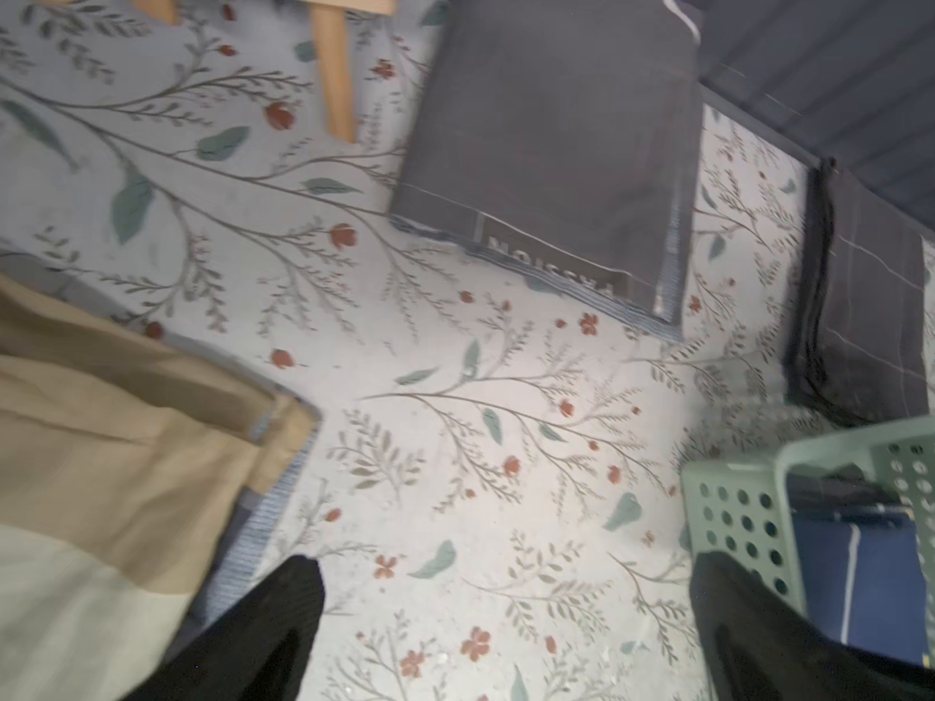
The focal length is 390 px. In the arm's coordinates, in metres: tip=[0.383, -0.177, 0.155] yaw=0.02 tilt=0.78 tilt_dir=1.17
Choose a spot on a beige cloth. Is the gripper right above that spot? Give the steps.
Beige cloth: pixel (100, 463)
Spot straight below the gripper: (410, 499)
Offset right in the picture ≈ -0.129 m
Offset up in the picture ≈ 0.023 m
Picture right, in the arm's axes = (cos(yaw), sin(yaw)) = (cos(0.02), sin(0.02)) = (1.000, 0.020)
Picture up, in the arm's axes = (-sin(yaw), cos(yaw)) = (-0.020, 1.000)
Move = offset right * picture right + offset up * picture up = -0.129 * (1.000, 0.020) + 0.023 * (-0.020, 1.000) = (-0.129, 0.020) m
Goal = tip + move = (0.383, -0.177) + (-0.129, 0.020) = (0.254, -0.157) m
Length of the move = sqrt((-0.129)^2 + 0.020^2) = 0.131 m
Lined up (within 0.02 m)? 0.131 >= 0.02, so no
